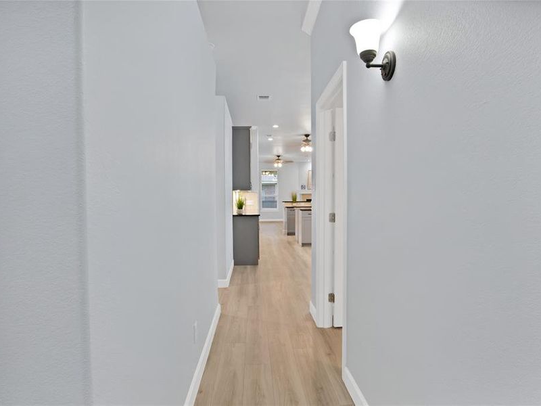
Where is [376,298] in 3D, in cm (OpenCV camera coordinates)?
(53, 48, 170)

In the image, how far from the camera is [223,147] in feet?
14.5

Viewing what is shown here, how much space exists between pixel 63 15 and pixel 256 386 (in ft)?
7.22

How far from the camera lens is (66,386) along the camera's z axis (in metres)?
0.79

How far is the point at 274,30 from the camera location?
10.6 ft

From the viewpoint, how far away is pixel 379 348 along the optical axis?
1.65 meters

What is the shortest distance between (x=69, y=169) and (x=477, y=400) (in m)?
1.22

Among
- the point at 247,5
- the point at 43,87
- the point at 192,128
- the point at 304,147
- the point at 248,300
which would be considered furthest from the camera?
the point at 304,147

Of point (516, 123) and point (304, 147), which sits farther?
point (304, 147)

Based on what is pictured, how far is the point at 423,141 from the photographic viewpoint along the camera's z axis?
3.99 ft

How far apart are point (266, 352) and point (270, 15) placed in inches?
112

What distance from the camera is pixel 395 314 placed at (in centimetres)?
147

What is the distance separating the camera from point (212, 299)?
9.75 feet

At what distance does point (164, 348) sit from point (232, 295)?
9.12 feet

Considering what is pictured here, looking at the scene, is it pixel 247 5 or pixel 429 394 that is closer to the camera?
pixel 429 394

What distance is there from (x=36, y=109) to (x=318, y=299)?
281 centimetres

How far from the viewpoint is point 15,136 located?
2.51ft

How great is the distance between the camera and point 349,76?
6.77 ft

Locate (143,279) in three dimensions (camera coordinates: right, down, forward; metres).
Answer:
(-0.45, 0.27, 1.19)

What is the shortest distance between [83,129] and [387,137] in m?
1.23

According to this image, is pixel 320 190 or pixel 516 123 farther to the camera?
pixel 320 190

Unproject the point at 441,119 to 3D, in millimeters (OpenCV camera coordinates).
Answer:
(551, -268, 1099)

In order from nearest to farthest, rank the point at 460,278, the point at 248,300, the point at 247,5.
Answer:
the point at 460,278
the point at 247,5
the point at 248,300
